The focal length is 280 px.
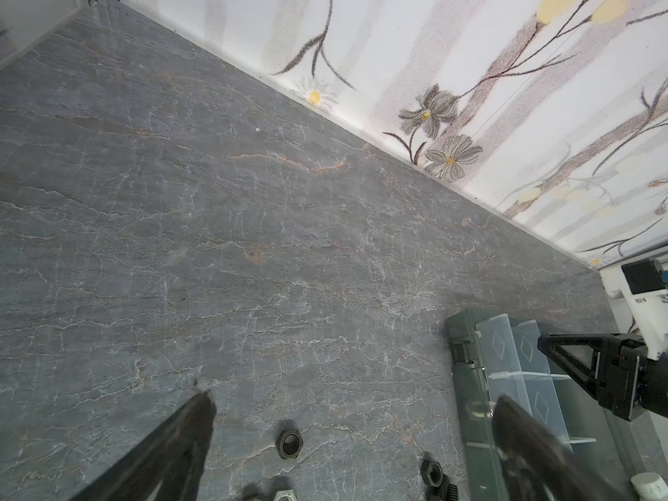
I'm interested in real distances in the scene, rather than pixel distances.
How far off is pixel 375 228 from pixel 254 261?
0.600 ft

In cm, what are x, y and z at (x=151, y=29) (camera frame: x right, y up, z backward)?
(-23.9, 27.2, -38.1)

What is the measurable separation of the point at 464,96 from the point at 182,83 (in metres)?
0.416

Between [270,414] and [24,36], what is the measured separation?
1.440 feet

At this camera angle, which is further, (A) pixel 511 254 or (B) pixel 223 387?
(A) pixel 511 254

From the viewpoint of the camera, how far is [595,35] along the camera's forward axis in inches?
14.20

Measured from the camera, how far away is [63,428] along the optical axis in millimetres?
207

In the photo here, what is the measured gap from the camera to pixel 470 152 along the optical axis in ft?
1.703

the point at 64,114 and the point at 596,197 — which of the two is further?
the point at 596,197

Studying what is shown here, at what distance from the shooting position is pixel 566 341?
31.1 centimetres

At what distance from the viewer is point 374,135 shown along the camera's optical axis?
1.699 ft

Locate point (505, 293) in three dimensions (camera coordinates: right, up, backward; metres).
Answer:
(0.306, -0.072, -0.481)

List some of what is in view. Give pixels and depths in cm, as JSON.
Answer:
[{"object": "back wall", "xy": [507, 65], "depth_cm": 40.3}, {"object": "organizer box", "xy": [460, 329], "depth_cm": 36.0}]

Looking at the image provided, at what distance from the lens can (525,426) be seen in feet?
0.233

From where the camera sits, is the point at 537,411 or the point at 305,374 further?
the point at 537,411

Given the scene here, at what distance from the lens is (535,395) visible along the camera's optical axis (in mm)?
370

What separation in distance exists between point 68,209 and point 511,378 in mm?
505

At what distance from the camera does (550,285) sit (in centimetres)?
55.6
